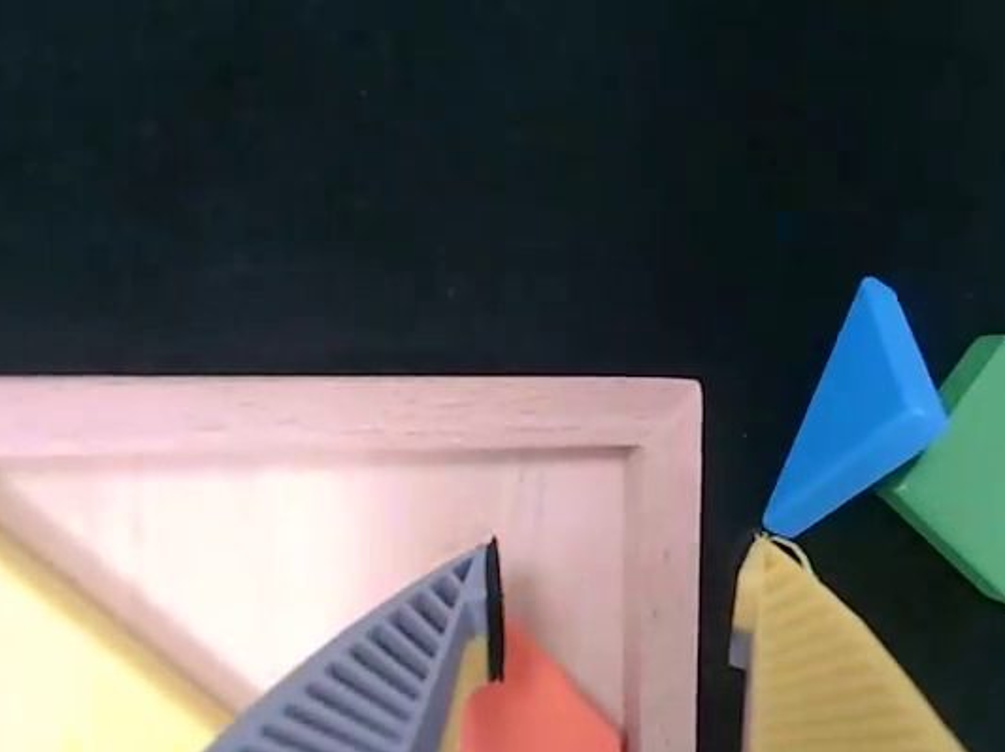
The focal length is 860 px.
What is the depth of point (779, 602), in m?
0.116
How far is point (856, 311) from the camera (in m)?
0.149
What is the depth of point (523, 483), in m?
0.138
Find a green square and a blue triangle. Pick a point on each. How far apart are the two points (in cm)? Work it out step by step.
Green square: at (1002, 464), depth ≈ 15.2 cm
Blue triangle: at (856, 408), depth ≈ 14.2 cm
Gap across the image ≈ 3.1 cm
Depth gap = 15.2 - 14.2 = 1.0 cm
Distance = sqrt(gap across the image^2 + depth gap^2) = sqrt(3.1^2 + 1.0^2) = 3.3 cm
